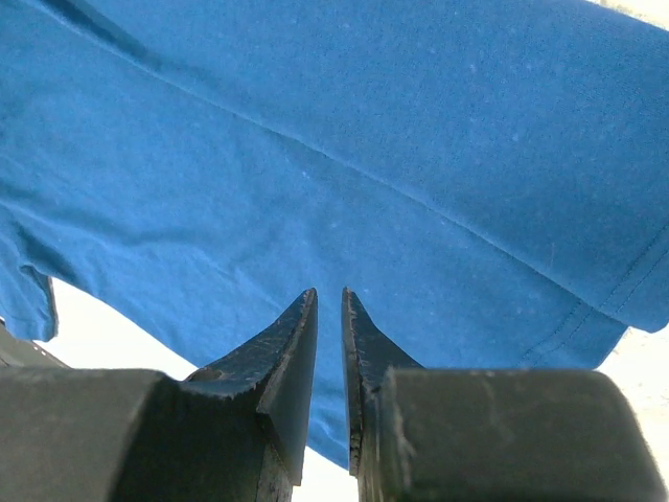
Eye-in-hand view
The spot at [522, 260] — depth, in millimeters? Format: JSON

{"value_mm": 198}

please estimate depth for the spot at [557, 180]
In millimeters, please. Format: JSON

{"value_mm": 176}

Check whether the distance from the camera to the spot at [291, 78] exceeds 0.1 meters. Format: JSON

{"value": true}

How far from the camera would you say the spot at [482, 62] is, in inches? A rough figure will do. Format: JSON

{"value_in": 7}

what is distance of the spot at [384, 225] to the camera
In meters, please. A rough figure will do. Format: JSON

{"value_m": 0.22}

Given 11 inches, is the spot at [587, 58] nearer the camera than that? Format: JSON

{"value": true}

